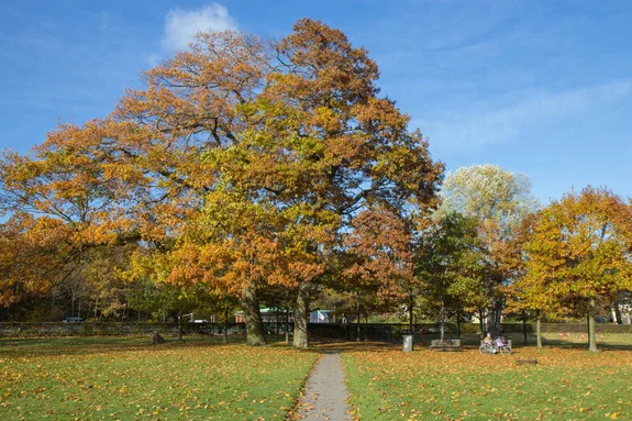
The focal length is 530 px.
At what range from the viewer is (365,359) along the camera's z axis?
866 inches

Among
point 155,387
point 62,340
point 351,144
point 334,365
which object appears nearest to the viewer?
point 155,387

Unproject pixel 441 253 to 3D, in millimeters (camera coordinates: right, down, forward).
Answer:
(7771, 2658, 32691)

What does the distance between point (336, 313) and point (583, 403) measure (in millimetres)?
36742

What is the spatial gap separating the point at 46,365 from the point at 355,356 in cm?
1249

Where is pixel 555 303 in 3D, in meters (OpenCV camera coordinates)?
(12.97, 5.06, 28.49)

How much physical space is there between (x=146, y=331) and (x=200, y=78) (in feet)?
98.5

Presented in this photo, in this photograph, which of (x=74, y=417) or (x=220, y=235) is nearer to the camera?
(x=74, y=417)

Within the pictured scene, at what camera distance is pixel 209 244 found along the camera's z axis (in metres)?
23.9

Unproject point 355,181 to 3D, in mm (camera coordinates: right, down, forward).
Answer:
(2093, -1511, 27923)

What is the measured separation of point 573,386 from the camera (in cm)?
1332

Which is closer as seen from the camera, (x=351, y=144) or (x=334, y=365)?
(x=334, y=365)

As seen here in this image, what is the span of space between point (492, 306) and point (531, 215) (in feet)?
24.2

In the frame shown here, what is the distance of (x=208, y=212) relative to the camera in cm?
2384

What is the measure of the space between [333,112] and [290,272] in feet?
26.9

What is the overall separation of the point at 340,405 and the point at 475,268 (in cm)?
2202

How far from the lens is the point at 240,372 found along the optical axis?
1671cm

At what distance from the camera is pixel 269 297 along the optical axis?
40909 millimetres

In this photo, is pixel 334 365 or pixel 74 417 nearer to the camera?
pixel 74 417

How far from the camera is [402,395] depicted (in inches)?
473

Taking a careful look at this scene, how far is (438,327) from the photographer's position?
52.2 meters

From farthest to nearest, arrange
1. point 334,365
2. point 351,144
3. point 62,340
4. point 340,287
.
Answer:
1. point 62,340
2. point 340,287
3. point 351,144
4. point 334,365

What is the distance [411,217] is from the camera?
1062 inches
